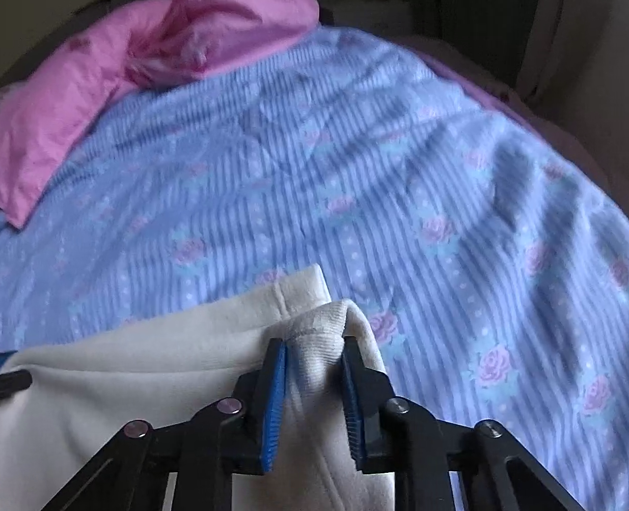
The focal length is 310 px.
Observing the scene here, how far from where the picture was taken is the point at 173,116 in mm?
311

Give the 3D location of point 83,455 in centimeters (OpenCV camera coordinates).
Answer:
(-12.8, 11.1, 11.1)

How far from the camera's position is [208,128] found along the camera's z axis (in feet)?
0.935

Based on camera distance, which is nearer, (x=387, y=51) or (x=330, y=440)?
(x=330, y=440)

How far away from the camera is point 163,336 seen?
0.154 m

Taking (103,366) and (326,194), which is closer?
(103,366)

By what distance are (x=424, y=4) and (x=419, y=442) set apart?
176.2cm

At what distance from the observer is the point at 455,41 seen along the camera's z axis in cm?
107.7

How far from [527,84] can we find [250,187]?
1.092m

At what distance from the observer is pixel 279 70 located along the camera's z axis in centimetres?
34.6

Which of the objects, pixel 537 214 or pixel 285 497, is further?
pixel 537 214

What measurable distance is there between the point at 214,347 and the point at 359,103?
0.749 ft

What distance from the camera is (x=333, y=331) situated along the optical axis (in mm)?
127

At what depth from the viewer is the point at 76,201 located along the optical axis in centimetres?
26.2

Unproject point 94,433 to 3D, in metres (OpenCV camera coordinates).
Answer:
(-0.121, 0.098, 0.119)

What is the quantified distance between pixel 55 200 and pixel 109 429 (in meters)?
0.302

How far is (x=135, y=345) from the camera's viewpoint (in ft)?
0.488
